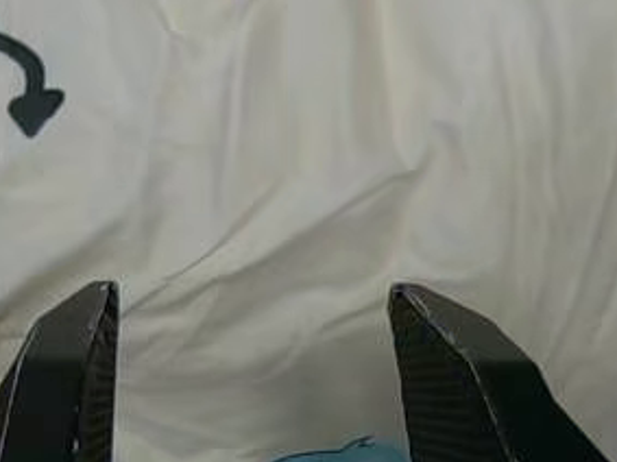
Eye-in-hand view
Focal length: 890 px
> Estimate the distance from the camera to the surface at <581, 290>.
32.7cm, roughly.
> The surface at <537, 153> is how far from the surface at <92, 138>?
approx 14.9cm
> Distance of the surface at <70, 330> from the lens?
Roughly 9.4cm from the viewpoint.
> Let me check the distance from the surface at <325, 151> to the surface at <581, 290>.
About 10.4cm apart.
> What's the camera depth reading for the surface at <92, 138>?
29.1cm.
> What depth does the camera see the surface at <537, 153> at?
30.9cm from the camera.
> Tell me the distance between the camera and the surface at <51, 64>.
Around 29.5cm.
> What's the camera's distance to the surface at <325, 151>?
Depth: 29.9cm.
